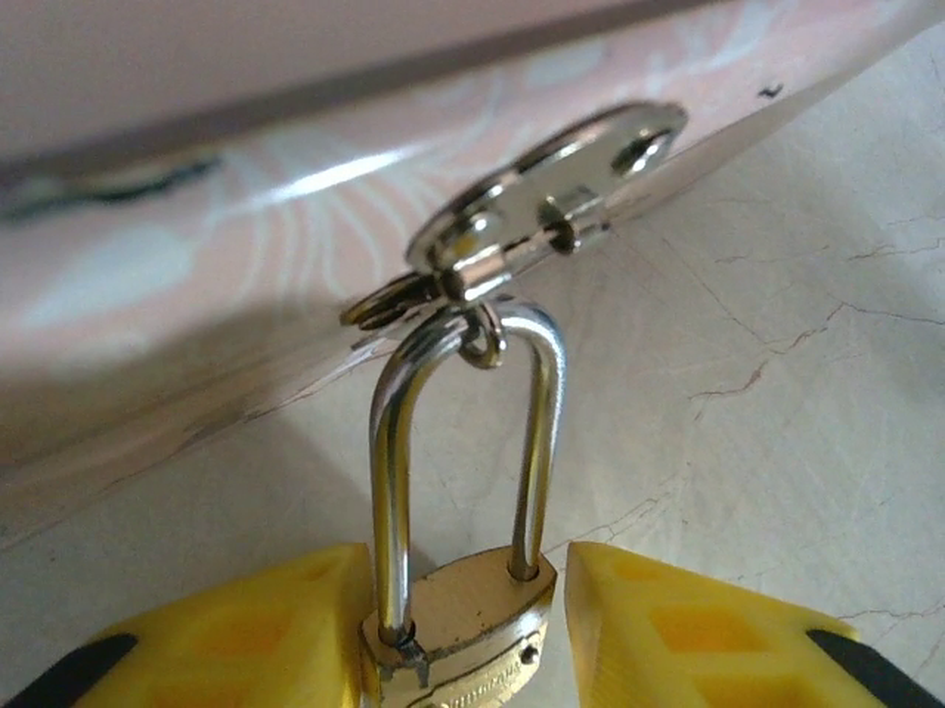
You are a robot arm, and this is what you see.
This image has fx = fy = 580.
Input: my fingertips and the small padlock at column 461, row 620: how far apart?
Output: 10 millimetres.
